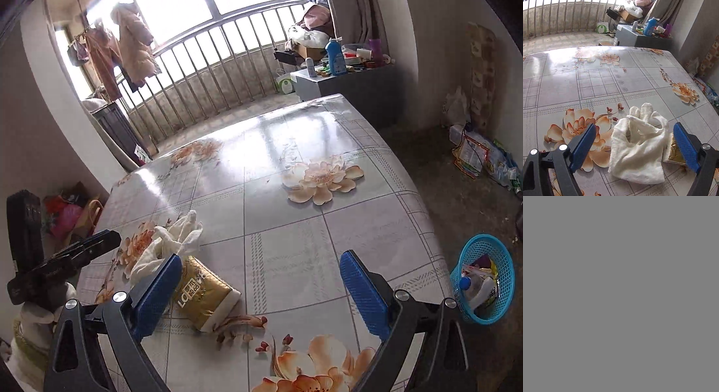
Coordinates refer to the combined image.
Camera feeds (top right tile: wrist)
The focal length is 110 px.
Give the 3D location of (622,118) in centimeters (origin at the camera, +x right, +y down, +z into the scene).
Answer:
(0.3, 4.0, 21.5)

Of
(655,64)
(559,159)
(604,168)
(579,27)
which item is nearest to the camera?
(559,159)

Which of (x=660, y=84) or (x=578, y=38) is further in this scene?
(x=578, y=38)

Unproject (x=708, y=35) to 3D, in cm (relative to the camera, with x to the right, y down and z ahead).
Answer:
(123.7, -90.8, 110.3)

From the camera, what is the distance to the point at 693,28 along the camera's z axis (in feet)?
3.14

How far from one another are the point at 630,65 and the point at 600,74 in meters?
0.12

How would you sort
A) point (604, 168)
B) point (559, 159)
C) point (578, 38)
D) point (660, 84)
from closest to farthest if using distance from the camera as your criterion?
point (559, 159), point (604, 168), point (660, 84), point (578, 38)

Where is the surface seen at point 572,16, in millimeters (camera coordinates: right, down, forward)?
(-969, -1469, 1576)

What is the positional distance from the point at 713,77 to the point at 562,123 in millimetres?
1911

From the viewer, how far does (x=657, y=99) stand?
0.919ft

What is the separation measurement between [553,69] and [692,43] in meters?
1.54

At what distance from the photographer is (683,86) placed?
35.1 cm

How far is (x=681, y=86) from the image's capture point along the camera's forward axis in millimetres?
347

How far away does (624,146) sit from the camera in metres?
0.17

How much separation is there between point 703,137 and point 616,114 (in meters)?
0.22

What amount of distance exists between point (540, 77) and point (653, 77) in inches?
13.01

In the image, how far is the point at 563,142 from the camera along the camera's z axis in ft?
0.55

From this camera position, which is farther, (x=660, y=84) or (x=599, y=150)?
(x=660, y=84)

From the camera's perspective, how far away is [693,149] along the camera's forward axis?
66 mm

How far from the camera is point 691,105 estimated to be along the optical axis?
29.2cm

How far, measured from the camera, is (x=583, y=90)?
0.823 ft

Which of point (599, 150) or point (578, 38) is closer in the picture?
point (599, 150)

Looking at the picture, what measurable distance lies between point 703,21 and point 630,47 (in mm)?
1293
